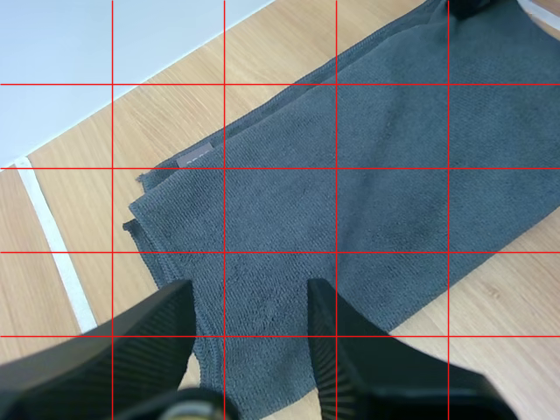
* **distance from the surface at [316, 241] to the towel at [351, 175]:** 0.058 m
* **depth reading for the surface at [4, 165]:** 0.313 m
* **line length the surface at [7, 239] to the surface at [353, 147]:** 0.297 m
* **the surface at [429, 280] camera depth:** 0.215 m
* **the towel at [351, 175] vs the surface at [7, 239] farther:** the surface at [7, 239]
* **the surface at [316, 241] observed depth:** 0.223 m
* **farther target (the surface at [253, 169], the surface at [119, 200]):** the surface at [119, 200]
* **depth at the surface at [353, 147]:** 0.254 m
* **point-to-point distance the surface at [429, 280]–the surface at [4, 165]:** 0.375 m
